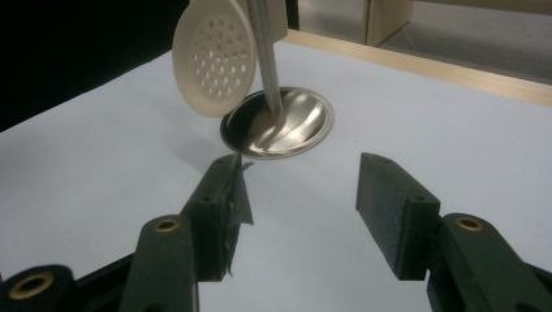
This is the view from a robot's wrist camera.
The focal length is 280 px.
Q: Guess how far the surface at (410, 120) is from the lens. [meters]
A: Around 0.340 meters.
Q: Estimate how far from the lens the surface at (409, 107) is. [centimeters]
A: I'd estimate 35.8 centimeters.
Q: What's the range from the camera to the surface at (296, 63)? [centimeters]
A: That's 47.6 centimeters.
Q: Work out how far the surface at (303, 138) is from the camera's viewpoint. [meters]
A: Estimated at 0.329 meters.
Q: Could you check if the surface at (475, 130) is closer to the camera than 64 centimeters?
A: Yes
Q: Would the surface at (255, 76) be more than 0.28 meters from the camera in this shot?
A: Yes
